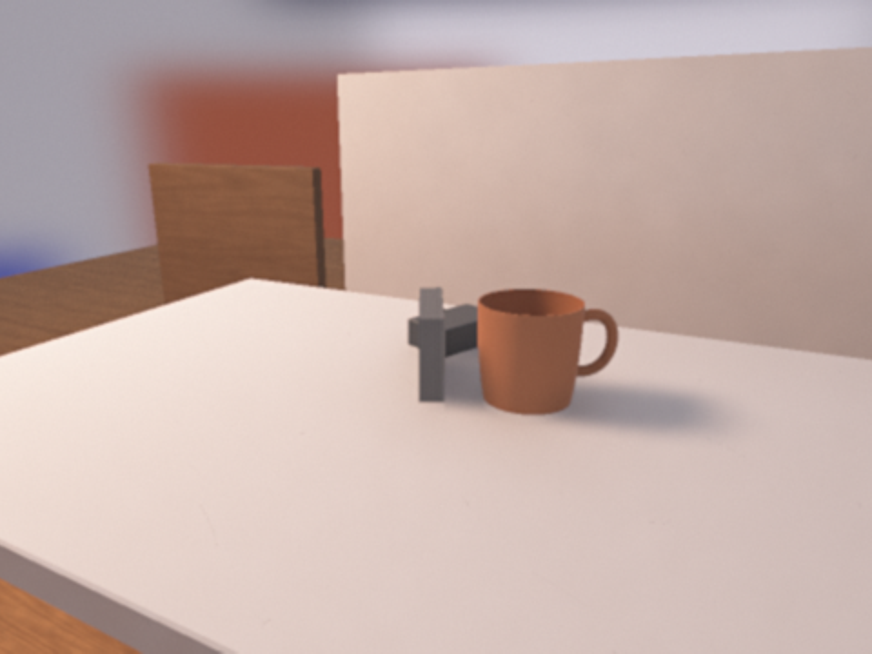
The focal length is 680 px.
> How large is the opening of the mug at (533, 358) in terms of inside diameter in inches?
3.3
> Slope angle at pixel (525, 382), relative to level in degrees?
85
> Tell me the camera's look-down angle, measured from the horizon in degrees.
17
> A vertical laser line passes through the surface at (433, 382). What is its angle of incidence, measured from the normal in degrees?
90
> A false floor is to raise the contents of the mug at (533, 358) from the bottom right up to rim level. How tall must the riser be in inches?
3.2
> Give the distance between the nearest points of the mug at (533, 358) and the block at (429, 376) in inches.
1.1
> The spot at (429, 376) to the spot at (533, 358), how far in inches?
3.5
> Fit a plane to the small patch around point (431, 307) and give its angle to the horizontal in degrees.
0
